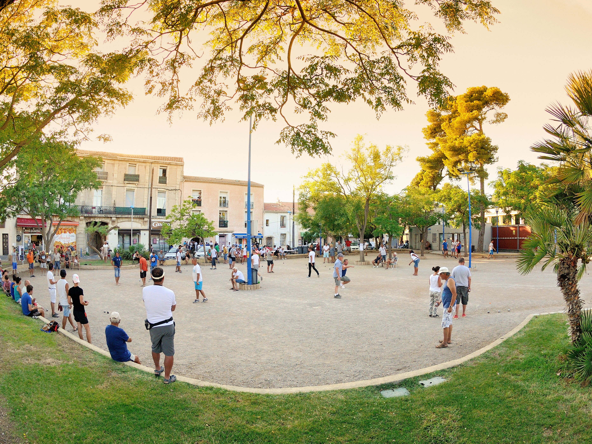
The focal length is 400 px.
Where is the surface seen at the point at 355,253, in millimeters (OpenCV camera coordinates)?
(6469, 3489, 43710)

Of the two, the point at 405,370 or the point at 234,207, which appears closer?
the point at 405,370

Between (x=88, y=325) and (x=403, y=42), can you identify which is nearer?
(x=403, y=42)

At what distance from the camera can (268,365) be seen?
681cm

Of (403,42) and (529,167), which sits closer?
(403,42)

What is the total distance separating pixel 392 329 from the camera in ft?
29.9

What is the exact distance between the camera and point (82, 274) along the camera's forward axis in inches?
850

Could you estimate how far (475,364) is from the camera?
20.1ft

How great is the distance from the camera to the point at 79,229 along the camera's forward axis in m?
39.5

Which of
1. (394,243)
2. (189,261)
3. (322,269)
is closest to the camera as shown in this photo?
(322,269)

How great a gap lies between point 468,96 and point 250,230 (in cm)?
2986

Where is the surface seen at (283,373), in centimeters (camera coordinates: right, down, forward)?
(-21, 242, 639)

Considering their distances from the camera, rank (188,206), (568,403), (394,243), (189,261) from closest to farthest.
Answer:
1. (568,403)
2. (189,261)
3. (188,206)
4. (394,243)

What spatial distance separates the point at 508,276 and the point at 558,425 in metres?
16.2

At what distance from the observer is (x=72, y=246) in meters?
35.4

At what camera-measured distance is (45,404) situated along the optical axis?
4638 mm

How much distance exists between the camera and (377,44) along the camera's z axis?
6.66 meters

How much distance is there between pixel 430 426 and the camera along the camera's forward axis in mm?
4603

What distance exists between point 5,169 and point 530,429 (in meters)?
25.7

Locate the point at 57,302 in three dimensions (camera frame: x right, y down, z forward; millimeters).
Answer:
(-7258, 2453, 12263)

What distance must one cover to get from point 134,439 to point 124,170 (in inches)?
1667

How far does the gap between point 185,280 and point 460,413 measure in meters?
16.4

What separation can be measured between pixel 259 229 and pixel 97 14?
46680mm
